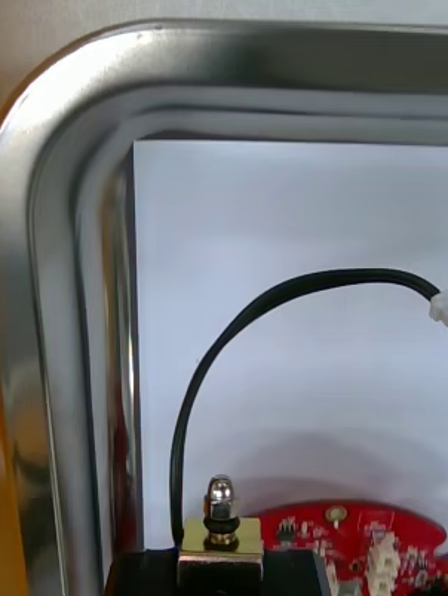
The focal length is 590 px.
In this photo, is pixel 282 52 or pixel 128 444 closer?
pixel 282 52

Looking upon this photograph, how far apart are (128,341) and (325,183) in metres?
0.065

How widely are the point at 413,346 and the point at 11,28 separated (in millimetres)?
127

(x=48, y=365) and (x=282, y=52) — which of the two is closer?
(x=282, y=52)

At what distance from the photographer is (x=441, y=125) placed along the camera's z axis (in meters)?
0.133

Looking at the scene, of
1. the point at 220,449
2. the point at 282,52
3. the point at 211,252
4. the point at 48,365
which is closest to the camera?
the point at 282,52

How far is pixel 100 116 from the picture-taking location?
11.4cm

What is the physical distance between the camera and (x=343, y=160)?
142mm

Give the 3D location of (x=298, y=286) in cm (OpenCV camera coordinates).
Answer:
(1.9, -0.3, 15.2)

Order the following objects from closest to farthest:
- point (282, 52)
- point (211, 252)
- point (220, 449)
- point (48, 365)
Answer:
point (282, 52) → point (48, 365) → point (211, 252) → point (220, 449)

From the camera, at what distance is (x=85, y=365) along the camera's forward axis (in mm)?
141

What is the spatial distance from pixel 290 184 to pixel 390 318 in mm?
46

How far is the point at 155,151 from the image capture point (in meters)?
0.138

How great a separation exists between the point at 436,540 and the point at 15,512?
115 millimetres

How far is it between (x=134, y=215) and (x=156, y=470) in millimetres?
75

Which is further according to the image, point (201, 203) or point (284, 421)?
point (284, 421)

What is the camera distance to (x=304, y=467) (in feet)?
0.562

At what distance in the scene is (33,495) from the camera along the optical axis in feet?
0.450

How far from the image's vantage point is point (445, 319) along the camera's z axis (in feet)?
0.515

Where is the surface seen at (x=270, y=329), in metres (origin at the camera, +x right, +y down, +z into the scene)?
(0.012, 0.009, 0.156)

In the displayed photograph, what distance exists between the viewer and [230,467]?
6.70 inches

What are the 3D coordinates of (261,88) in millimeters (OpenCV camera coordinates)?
(7, -40, 109)

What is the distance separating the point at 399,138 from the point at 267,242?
40 millimetres
